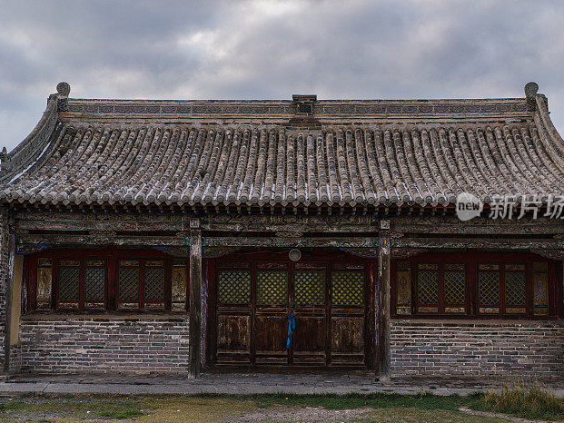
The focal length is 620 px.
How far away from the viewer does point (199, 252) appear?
38.6ft

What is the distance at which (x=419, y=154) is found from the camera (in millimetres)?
13276

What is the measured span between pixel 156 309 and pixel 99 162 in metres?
3.30

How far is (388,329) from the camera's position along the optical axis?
11670 mm

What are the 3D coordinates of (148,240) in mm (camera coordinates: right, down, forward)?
(-2566, 549, 11895)

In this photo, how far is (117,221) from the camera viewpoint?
11.9m

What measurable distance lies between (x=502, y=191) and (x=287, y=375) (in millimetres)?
5540

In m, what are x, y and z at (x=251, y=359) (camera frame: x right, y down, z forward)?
(-0.65, 3.09, 12.93)

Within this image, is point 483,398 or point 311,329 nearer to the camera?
point 483,398

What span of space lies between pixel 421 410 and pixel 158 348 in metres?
5.57

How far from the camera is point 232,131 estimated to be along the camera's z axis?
14.4 meters

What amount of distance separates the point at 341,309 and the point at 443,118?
16.9 ft

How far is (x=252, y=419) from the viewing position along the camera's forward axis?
29.0 ft

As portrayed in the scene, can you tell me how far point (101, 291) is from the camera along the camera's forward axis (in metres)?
12.8

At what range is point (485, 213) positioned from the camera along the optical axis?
11520 mm

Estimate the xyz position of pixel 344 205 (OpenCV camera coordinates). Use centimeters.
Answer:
(112, -11, 1097)

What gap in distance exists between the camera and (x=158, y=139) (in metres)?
14.1

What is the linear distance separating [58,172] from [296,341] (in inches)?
236

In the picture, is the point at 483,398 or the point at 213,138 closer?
the point at 483,398

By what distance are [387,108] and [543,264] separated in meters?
4.96
